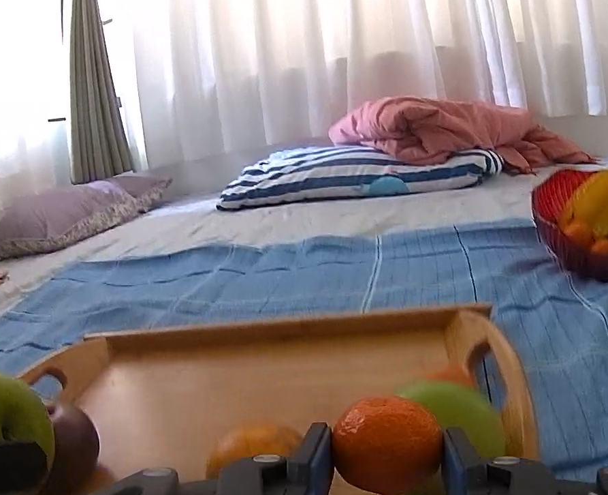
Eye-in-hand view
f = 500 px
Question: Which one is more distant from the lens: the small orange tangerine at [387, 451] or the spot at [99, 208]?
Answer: The spot at [99, 208].

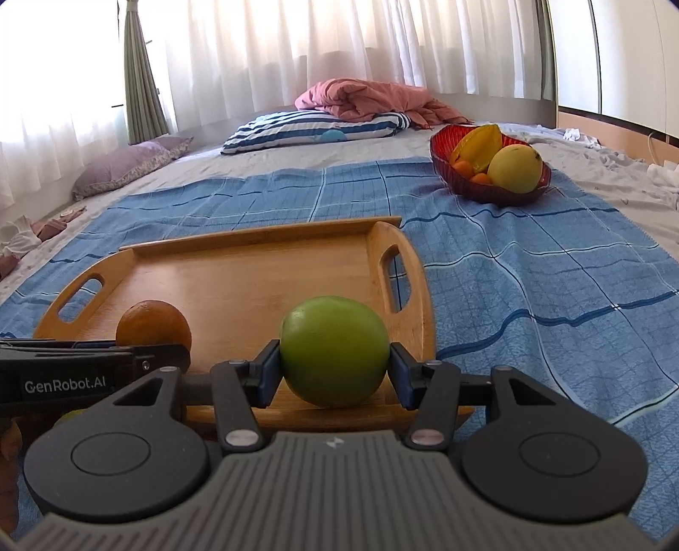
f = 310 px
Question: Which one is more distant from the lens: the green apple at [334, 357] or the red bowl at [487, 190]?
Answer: The red bowl.

